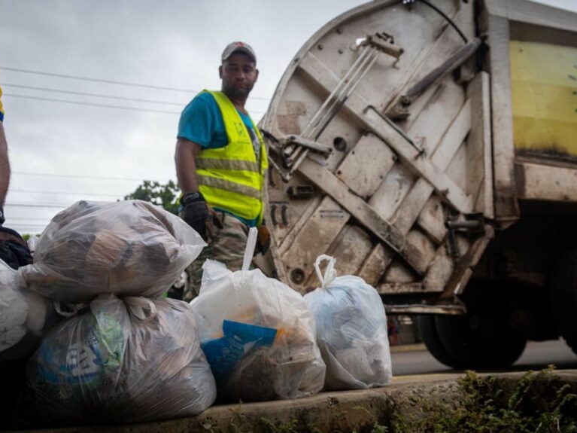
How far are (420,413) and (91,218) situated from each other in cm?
111

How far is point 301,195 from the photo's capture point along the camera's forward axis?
347 centimetres

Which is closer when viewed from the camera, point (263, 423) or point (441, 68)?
point (263, 423)

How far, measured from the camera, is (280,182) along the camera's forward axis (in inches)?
136

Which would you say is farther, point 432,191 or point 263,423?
point 432,191

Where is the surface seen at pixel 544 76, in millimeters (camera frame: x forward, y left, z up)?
(4426, -1907, 1043)

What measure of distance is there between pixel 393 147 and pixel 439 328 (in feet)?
8.15

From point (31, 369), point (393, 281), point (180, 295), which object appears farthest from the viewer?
point (393, 281)

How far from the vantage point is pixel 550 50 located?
454cm

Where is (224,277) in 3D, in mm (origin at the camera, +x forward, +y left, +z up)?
(1884, 200, -191)

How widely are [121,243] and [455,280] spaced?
9.39ft

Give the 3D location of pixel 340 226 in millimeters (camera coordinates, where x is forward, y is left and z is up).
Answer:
(3522, -306, -58)

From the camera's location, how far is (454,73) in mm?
4180

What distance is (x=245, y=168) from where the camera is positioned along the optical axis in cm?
304

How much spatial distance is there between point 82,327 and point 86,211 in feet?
0.93

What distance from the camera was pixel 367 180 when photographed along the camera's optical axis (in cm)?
369

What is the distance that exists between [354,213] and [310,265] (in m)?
0.43

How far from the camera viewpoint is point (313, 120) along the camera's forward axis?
11.9 ft

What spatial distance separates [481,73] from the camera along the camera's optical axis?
414 centimetres

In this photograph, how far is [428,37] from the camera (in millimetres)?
4125

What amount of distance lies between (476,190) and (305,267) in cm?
139

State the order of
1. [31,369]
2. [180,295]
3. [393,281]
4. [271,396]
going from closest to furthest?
1. [31,369]
2. [271,396]
3. [180,295]
4. [393,281]
